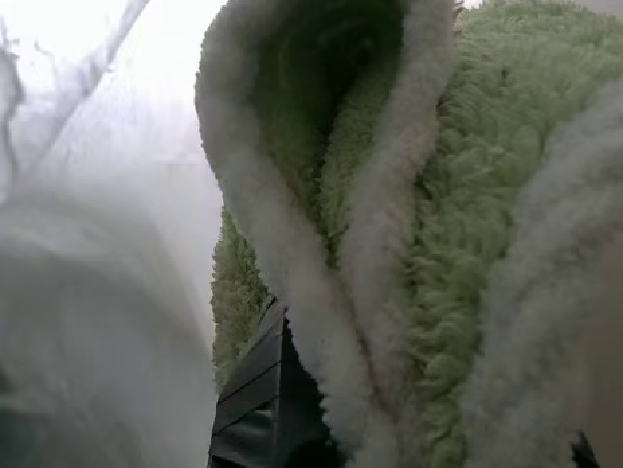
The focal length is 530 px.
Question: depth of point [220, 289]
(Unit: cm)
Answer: 10.9 cm.

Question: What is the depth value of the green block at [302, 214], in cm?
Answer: No green block visible.

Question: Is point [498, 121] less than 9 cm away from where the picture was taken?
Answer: Yes.

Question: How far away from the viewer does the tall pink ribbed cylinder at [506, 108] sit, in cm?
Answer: Not in the image.

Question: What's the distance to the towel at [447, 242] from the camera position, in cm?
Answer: 5.5 cm.

